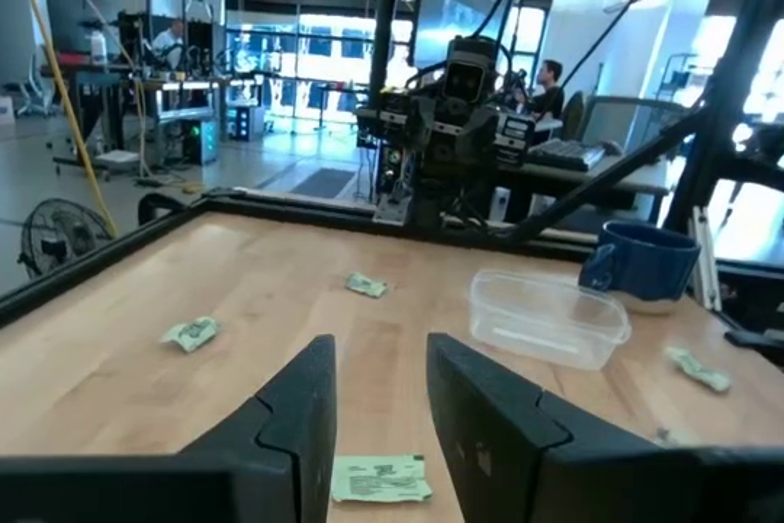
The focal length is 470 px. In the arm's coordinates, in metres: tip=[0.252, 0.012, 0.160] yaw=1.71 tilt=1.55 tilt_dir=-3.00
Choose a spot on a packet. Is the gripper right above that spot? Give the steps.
Packet: pixel (381, 480)
Spot straight below the gripper: below the image
Gap right in the image ≈ 0.034 m
Gap up in the image ≈ 0.129 m
Image right, in the arm's axes = (cos(yaw), sin(yaw)) = (cos(1.71), sin(1.71)) = (-0.139, 0.990)
Image up, in the arm's axes = (-sin(yaw), cos(yaw)) = (-0.990, -0.139)
Move = gap right × image right + gap up × image up = 0.034 × (-0.139, 0.990) + 0.129 × (-0.990, -0.139) = (-0.132, 0.016) m
Goal = tip + move = (0.252, 0.012) + (-0.132, 0.016) = (0.120, 0.028) m
Length of the move = √((-0.132)² + 0.016²) = 0.133 m
Lined up (within 0.02 m)? 0.133 ≥ 0.02, so no
